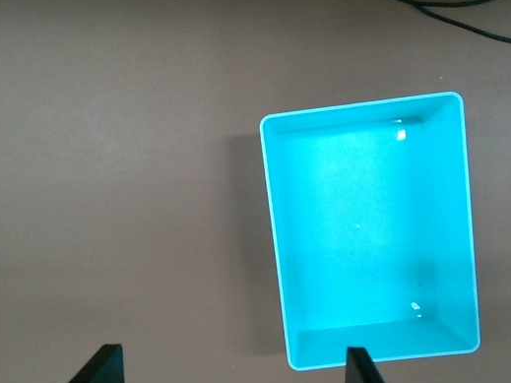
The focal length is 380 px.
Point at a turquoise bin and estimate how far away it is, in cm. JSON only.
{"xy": [369, 195], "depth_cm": 55.4}
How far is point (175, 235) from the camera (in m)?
0.573
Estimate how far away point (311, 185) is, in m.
0.556
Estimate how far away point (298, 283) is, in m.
0.571
